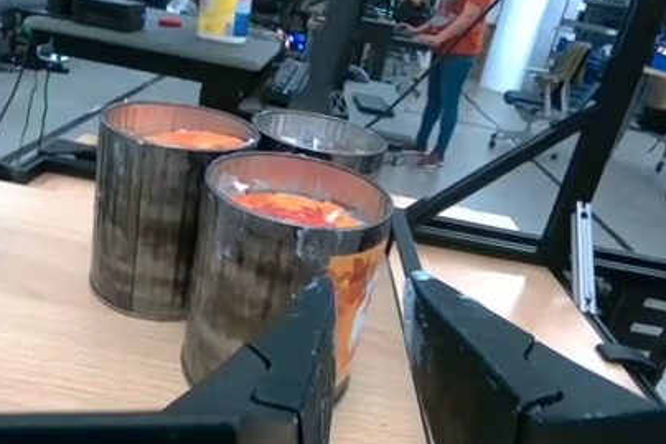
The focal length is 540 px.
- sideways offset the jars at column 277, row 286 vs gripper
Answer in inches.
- About 0.9 inches to the left, I think.
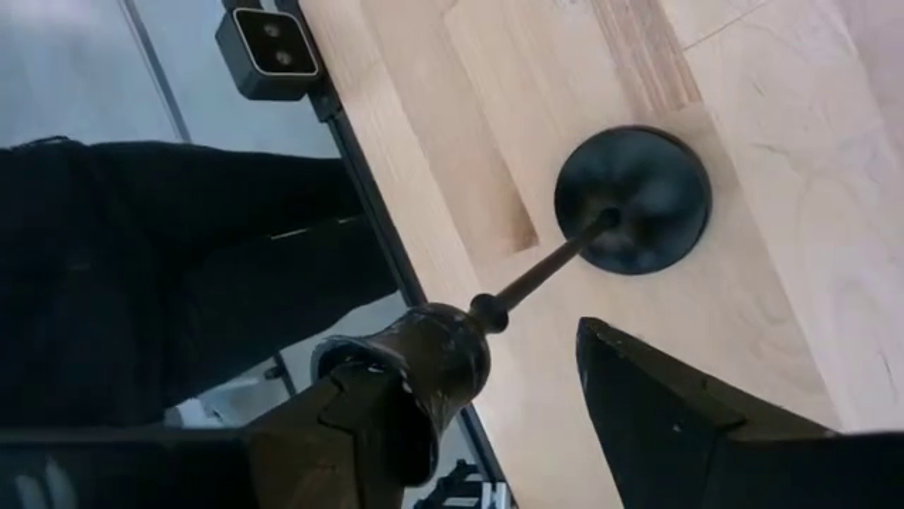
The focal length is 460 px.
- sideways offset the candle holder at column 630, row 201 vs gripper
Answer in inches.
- About 2.6 inches to the right, I think.
